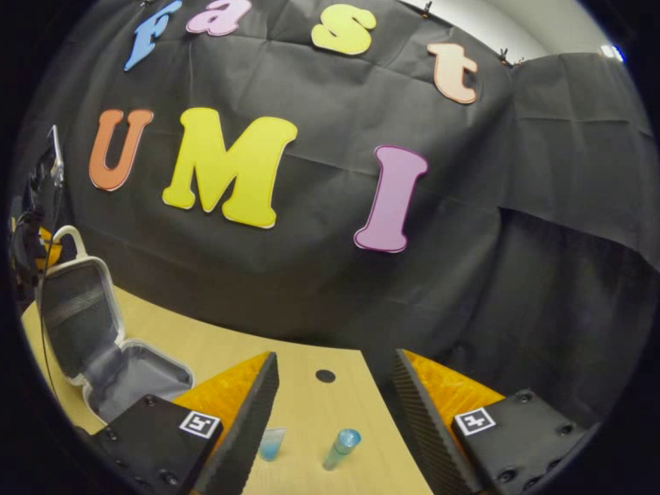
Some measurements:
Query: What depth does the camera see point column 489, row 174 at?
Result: About 81.3 centimeters.
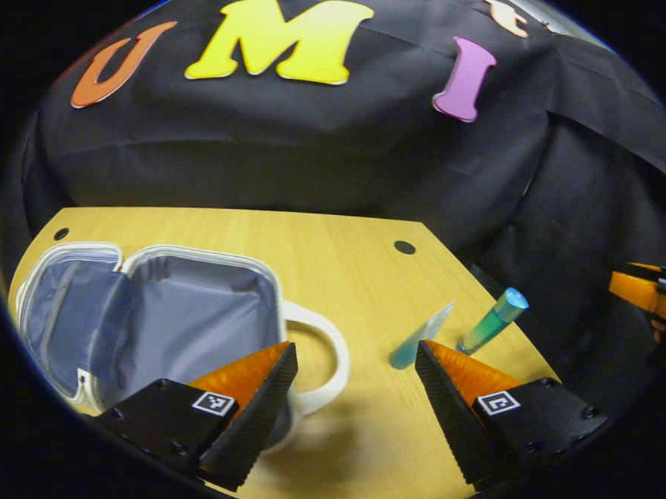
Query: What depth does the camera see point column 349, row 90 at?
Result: About 36.3 centimeters.
